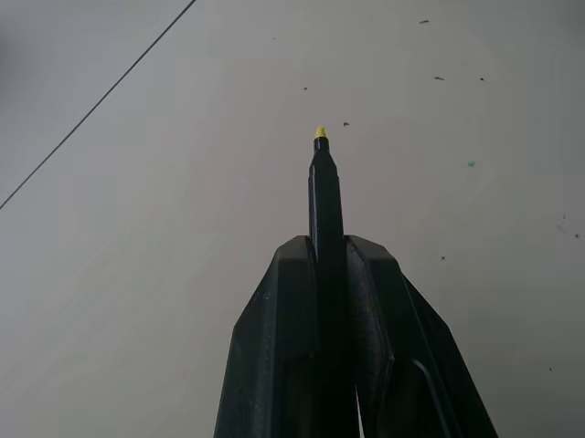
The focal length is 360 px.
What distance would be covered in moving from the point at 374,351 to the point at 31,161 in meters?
0.219

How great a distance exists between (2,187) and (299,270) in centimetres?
20.0

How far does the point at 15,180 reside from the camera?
7.63 inches

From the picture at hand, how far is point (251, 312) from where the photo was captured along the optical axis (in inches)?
2.72

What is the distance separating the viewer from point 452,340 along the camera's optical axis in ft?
0.207

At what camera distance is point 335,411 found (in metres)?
0.067

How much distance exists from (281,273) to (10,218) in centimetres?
18.0

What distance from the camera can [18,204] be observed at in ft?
0.610

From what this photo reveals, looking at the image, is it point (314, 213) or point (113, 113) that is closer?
point (314, 213)

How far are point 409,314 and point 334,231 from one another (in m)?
0.032

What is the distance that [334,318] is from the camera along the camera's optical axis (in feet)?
0.249

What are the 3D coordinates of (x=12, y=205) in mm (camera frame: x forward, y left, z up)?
(186, 147, 8)

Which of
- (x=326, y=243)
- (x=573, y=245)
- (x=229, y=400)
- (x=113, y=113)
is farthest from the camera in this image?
(x=113, y=113)

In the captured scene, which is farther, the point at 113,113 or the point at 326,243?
the point at 113,113

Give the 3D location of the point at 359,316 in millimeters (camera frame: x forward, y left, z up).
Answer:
(71, -13, -19)

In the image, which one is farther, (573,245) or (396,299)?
(573,245)

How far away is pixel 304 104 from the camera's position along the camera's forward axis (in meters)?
0.213

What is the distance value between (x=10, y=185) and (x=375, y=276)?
0.210 m

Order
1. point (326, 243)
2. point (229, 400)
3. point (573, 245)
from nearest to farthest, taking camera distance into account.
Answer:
1. point (229, 400)
2. point (326, 243)
3. point (573, 245)

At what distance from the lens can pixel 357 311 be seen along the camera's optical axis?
0.072 metres

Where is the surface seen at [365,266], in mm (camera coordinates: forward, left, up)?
(73, -15, -9)

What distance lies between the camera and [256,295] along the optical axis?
0.241 feet

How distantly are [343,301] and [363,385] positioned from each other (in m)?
0.018
